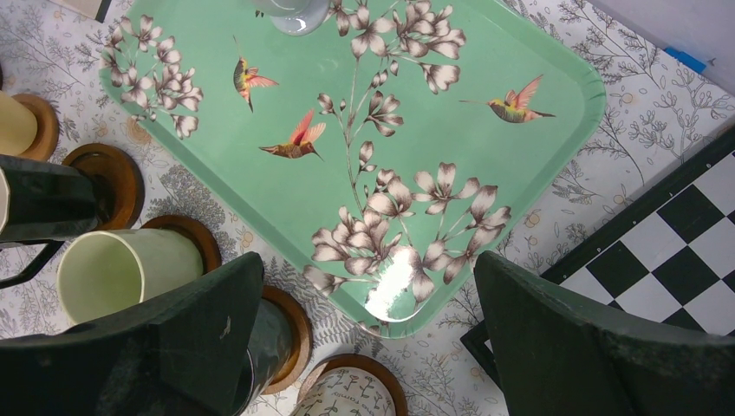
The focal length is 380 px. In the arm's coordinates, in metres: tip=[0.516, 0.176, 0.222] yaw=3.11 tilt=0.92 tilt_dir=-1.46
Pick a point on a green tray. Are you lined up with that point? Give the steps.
Green tray: pixel (345, 198)
Spot straight below the gripper: (411, 238)
Gap right in the picture ≈ -0.063 m
Gap up in the picture ≈ 0.039 m
Picture right, in the arm's axes = (cos(yaw), sin(yaw)) = (cos(3.11), sin(3.11)) = (-1.000, 0.032)
Picture up, in the arm's axes = (-sin(yaw), cos(yaw)) = (-0.032, -1.000)
Move = gap right × picture right + gap up × picture up = -0.063 × (-1.000, 0.032) + 0.039 × (-0.032, -1.000) = (0.062, -0.041) m
New position = tip + move = (0.516, 0.176) + (0.062, -0.041) = (0.578, 0.135) m
Distance to move = √(0.062² + (-0.041)²) = 0.074 m
Lined up (within 0.02 m)? 0.074 ≥ 0.02, so no
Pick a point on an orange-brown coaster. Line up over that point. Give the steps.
Orange-brown coaster: pixel (276, 296)
Spot straight below the gripper: (411, 238)
Gap right in the picture ≈ -0.134 m
Gap up in the picture ≈ -0.059 m
Picture right, in the arm's axes = (cos(yaw), sin(yaw)) = (cos(3.11), sin(3.11)) = (-1.000, 0.032)
Picture up, in the arm's axes = (-sin(yaw), cos(yaw)) = (-0.032, -1.000)
Move = gap right × picture right + gap up × picture up = -0.134 × (-1.000, 0.032) + (-0.059) × (-0.032, -1.000) = (0.136, 0.055) m
New position = tip + move = (0.516, 0.176) + (0.136, 0.055) = (0.652, 0.231) m
Distance to move = √(0.136² + 0.055²) = 0.147 m
Lined up to begin with (within 0.02 m)? 0.147 ≥ 0.02, so no
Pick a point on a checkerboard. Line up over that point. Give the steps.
Checkerboard: pixel (652, 268)
Spot straight below the gripper: (411, 238)
Gap right in the picture ≈ 0.200 m
Gap up in the picture ≈ -0.024 m
Picture right, in the arm's axes = (cos(yaw), sin(yaw)) = (cos(3.11), sin(3.11)) = (-1.000, 0.032)
Picture up, in the arm's axes = (-sin(yaw), cos(yaw)) = (-0.032, -1.000)
Move = gap right × picture right + gap up × picture up = 0.200 × (-1.000, 0.032) + (-0.024) × (-0.032, -1.000) = (-0.199, 0.030) m
New position = tip + move = (0.516, 0.176) + (-0.199, 0.030) = (0.317, 0.206) m
Distance to move = √((-0.199)² + 0.030²) = 0.201 m
Lined up to begin with (within 0.02 m)? 0.201 ≥ 0.02, so no
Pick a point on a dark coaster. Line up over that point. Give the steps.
Dark coaster: pixel (98, 159)
Spot straight below the gripper: (411, 238)
Gap right in the picture ≈ -0.346 m
Gap up in the picture ≈ 0.086 m
Picture right, in the arm's axes = (cos(yaw), sin(yaw)) = (cos(3.11), sin(3.11)) = (-1.000, 0.032)
Picture up, in the arm's axes = (-sin(yaw), cos(yaw)) = (-0.032, -1.000)
Move = gap right × picture right + gap up × picture up = -0.346 × (-1.000, 0.032) + 0.086 × (-0.032, -1.000) = (0.343, -0.097) m
New position = tip + move = (0.516, 0.176) + (0.343, -0.097) = (0.859, 0.079) m
Distance to move = √(0.343² + (-0.097)²) = 0.356 m
Lined up to begin with (within 0.02 m)? 0.356 ≥ 0.02, so no
